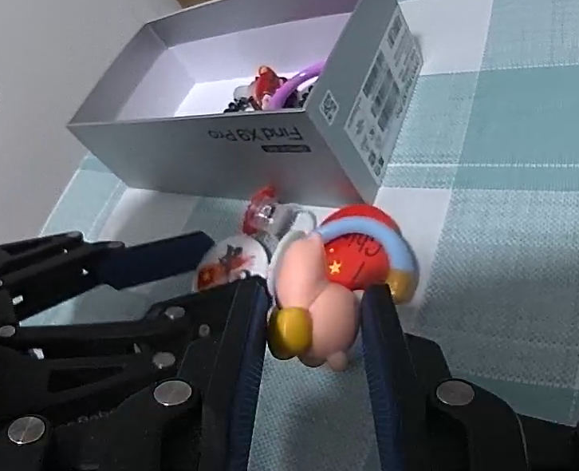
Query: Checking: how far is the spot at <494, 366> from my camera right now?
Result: 14.7 cm.
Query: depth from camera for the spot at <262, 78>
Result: 26.2 cm.
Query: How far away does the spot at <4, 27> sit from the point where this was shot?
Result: 86.2 cm.
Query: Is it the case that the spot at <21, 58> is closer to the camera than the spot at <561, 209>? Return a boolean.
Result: False
